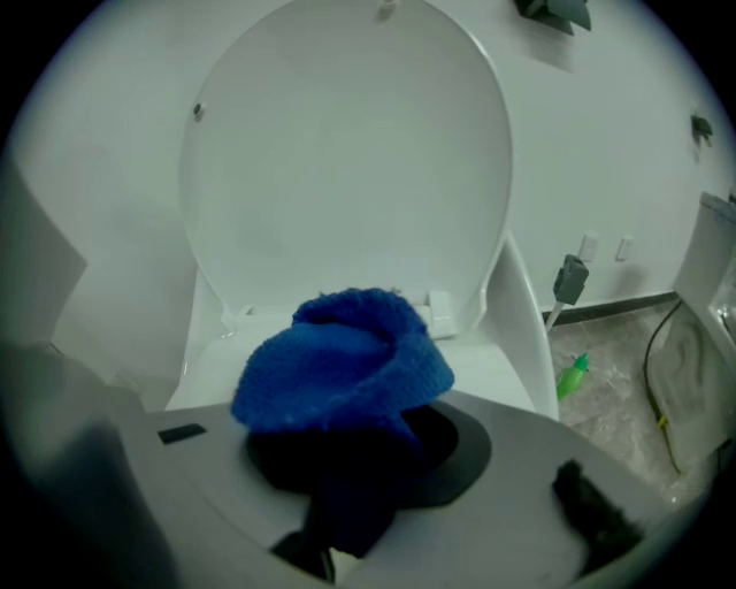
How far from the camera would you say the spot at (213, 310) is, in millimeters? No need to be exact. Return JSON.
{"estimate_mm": 208}
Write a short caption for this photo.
Robot gripper working at a toilet
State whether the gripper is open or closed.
The gripper appears to be closed on a blue cloth.
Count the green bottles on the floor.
One
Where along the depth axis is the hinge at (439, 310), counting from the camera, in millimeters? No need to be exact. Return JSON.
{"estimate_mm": 139}
